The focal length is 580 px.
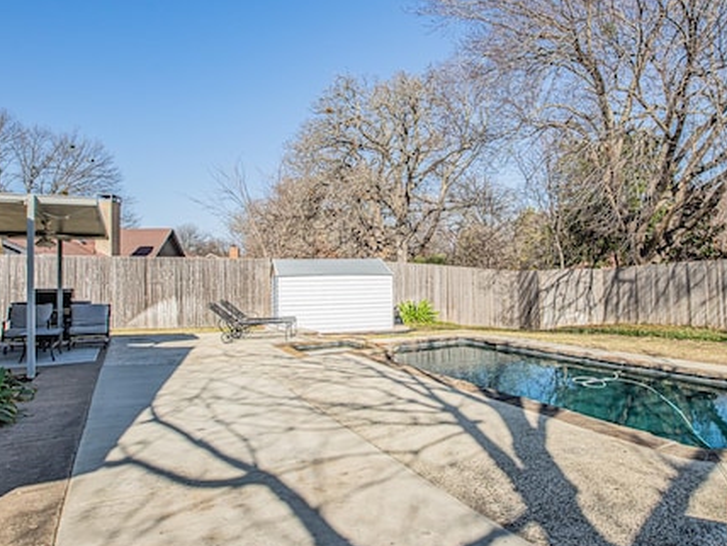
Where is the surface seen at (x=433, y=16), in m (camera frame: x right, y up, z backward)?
(1.58, 5.72, -12.56)

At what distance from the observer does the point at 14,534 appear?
120 inches

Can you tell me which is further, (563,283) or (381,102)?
(381,102)

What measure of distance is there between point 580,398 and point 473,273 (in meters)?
9.99

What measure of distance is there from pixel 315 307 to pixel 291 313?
1.89 ft

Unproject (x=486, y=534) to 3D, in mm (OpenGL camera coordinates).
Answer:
(599, -1257, -2778)

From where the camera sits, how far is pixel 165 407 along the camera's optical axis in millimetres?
5788

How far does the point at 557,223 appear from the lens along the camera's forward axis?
1735 cm

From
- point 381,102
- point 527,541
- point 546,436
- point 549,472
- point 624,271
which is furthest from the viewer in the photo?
point 381,102

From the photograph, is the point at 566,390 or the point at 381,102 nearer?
the point at 566,390

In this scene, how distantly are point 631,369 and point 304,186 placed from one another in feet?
51.4

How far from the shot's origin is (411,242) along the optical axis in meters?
22.8

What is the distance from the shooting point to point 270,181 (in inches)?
895

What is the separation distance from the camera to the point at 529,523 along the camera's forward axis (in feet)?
9.54

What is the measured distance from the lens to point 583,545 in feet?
8.66

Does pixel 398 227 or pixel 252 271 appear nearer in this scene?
pixel 252 271

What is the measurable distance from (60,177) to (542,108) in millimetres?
24949

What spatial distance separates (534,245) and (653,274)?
687cm

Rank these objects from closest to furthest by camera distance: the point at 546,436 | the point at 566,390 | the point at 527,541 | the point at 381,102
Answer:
the point at 527,541, the point at 546,436, the point at 566,390, the point at 381,102

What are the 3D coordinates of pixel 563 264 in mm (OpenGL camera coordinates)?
(6415, 276, -17969)

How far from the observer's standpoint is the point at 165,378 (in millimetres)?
7381

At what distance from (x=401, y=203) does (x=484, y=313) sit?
6.57 meters

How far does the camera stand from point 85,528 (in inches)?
121
